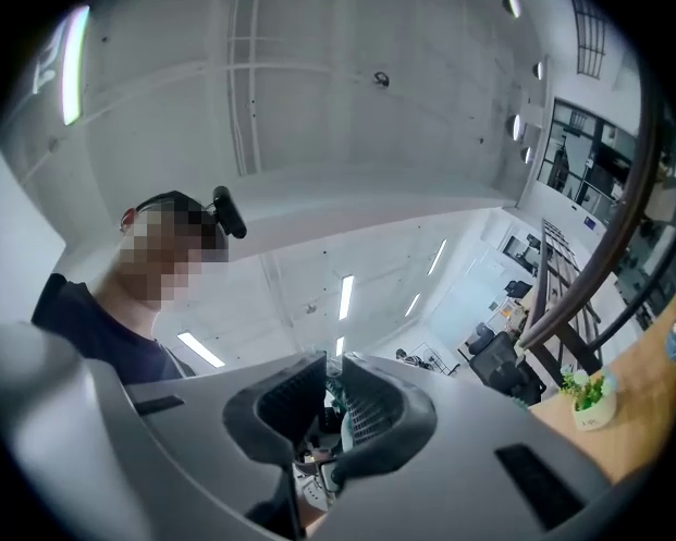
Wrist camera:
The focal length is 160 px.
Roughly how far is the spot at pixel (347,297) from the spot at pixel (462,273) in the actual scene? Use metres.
4.18 m

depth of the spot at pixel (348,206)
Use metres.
1.08 m

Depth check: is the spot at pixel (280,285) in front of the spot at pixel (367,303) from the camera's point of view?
yes

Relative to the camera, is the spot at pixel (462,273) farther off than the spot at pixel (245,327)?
yes

